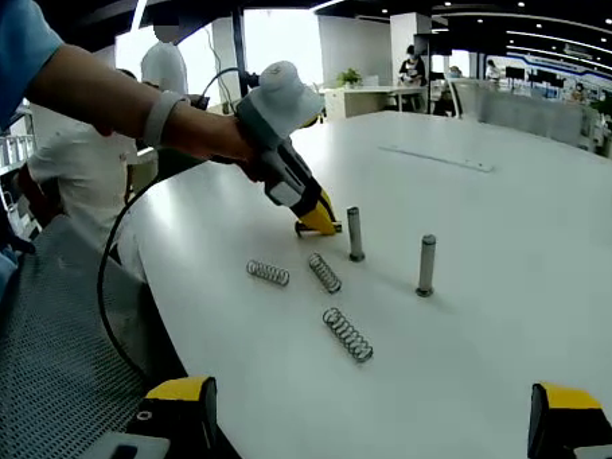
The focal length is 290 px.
Distance of the spot at [471, 206] from the lens? 357 mm, roughly.
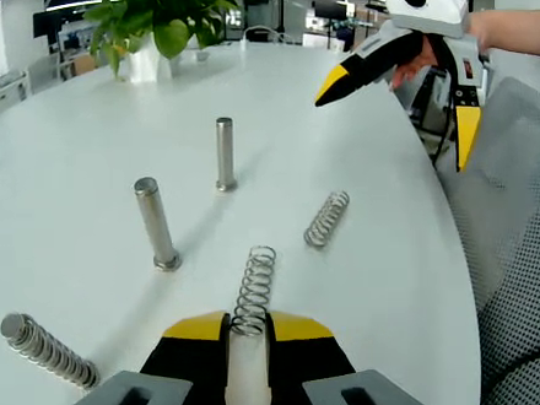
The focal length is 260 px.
Distance of the spot at [55, 309] from the lens? 104 mm, roughly.
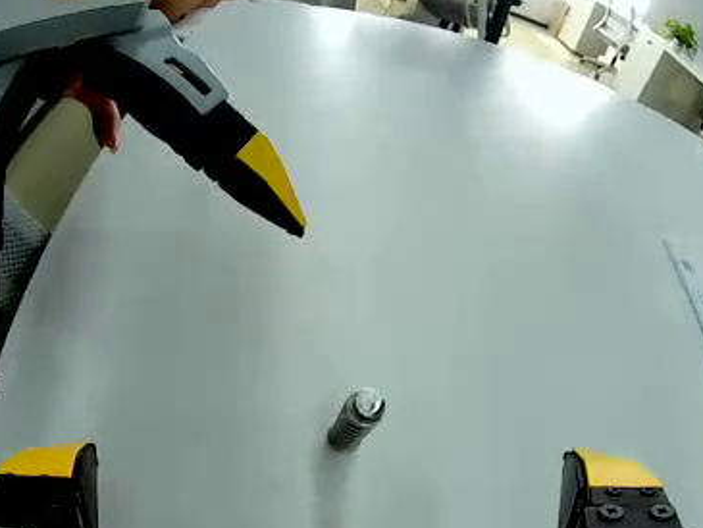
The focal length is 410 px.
Distance of the spot at [239, 264] from the lens? 244 mm, roughly.
